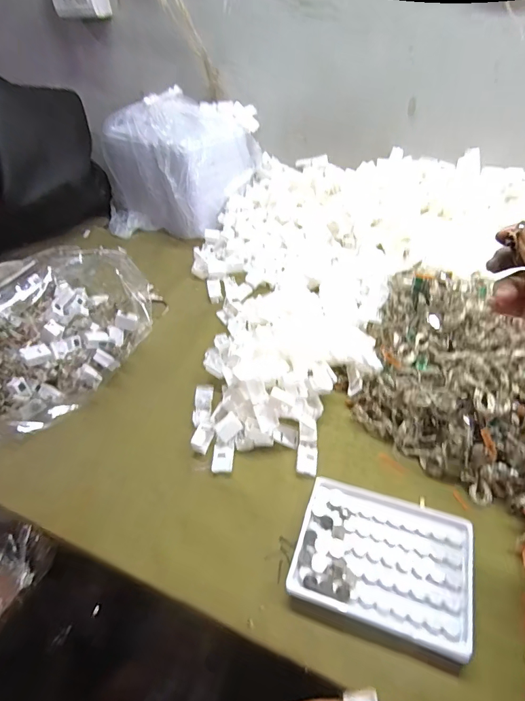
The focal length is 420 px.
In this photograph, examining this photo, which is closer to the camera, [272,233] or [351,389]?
[351,389]

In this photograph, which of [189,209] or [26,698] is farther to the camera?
[26,698]

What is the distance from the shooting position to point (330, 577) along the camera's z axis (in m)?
0.323

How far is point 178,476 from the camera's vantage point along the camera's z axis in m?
0.409

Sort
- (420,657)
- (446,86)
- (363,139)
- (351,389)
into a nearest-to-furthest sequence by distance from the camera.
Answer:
(420,657) → (351,389) → (446,86) → (363,139)

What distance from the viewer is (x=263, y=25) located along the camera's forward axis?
0.613m

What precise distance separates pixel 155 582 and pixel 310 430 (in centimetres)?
18.4

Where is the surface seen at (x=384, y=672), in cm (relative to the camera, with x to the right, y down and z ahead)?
(8.3, 21.9, 29.7)

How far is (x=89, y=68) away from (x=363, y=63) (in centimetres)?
51.3

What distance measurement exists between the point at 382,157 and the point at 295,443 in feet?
1.633

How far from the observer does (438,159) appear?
64.4 cm

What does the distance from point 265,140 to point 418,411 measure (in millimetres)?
552

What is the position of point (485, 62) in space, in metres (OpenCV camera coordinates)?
(0.305, -0.392, 0.552)

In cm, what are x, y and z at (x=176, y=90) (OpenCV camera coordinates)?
(-14.4, -43.8, 69.6)

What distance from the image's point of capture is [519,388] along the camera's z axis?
396mm

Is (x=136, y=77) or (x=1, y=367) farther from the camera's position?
(x=136, y=77)

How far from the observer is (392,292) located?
20.90 inches

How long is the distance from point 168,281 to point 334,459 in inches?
15.05

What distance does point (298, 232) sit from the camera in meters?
0.680

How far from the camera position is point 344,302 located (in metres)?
0.554

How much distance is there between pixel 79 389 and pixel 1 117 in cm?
42.9

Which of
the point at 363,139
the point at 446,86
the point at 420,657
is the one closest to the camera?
the point at 420,657

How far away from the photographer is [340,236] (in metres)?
0.661
